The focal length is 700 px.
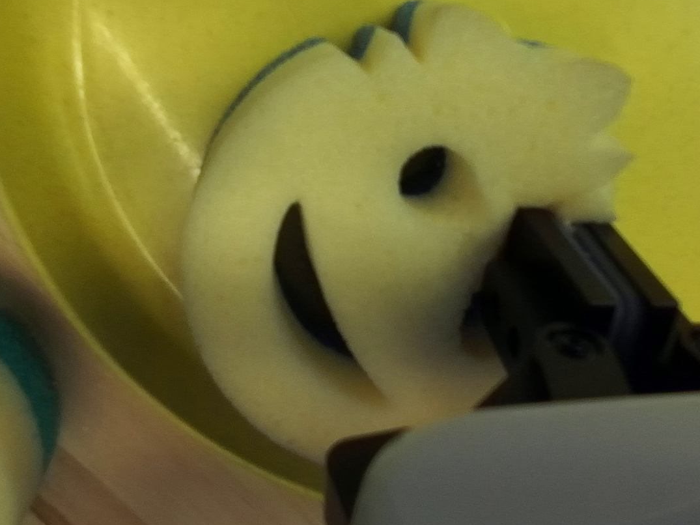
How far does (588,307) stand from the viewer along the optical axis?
12.2 centimetres

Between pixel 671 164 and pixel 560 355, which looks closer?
pixel 560 355

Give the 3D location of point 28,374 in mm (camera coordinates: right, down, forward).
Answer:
(-89, 31, 183)

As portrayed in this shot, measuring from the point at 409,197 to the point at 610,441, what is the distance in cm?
9.1

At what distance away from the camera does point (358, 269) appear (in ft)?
0.51

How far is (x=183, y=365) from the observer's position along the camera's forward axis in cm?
18.7

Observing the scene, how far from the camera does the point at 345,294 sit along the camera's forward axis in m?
0.16

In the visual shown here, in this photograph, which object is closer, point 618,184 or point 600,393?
point 600,393

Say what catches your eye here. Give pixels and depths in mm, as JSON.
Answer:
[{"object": "yellow plate", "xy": [29, 145], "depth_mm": 159}, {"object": "round cream sponge", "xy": [381, 170], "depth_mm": 150}]

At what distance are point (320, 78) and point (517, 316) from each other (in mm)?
63

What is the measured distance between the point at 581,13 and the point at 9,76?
13.5 centimetres

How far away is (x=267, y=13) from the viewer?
0.16 m

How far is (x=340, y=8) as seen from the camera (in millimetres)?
165

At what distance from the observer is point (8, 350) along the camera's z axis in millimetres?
179

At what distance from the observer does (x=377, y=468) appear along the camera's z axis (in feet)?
0.26

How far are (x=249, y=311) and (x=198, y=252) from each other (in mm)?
18

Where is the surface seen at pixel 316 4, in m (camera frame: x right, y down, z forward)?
(-0.008, -0.061, 0.164)

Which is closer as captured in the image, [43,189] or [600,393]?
[600,393]
